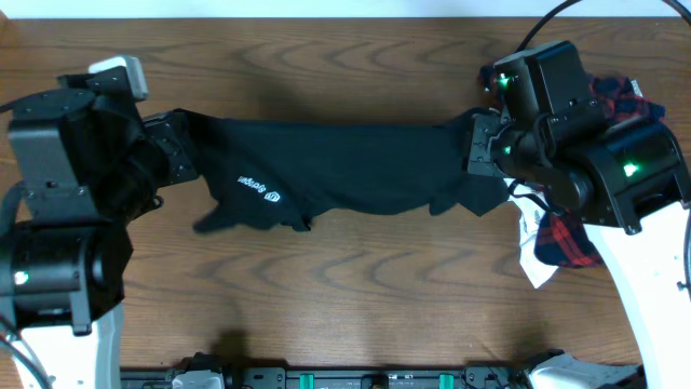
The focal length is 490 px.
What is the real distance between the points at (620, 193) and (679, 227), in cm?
5.5
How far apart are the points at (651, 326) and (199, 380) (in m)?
0.527
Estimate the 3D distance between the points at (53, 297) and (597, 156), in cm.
39.7
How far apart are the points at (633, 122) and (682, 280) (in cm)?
12.2
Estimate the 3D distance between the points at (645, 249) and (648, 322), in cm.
6.8
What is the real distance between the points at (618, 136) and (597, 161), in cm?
2.9
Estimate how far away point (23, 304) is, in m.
0.340
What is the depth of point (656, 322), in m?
0.374
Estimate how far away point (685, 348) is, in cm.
36.6
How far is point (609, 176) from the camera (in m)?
0.353
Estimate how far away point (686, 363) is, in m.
0.367
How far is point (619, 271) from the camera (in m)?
0.391
